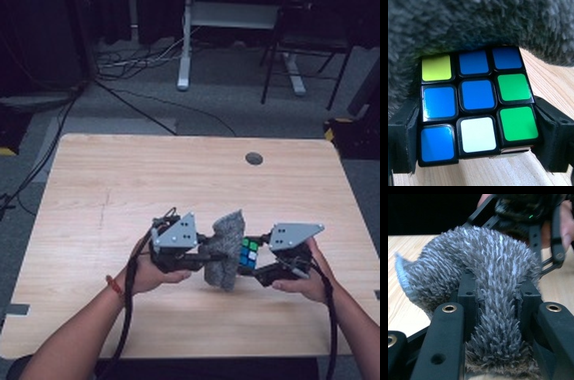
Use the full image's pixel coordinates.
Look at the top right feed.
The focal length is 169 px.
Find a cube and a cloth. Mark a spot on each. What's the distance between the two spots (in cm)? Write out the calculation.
Cube: at (476, 105), depth ≈ 8.0 cm
Cloth: at (449, 26), depth ≈ 8.8 cm
Gap across the image ≈ 4.3 cm
Depth gap = 8.8 - 8.0 = 0.8 cm
Straight-line distance = √(gap across the image² + depth gap²) = √(4.3² + 0.8²) = 4.4 cm
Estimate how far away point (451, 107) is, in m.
0.080
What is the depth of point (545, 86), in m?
0.249
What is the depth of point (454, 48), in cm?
8.5
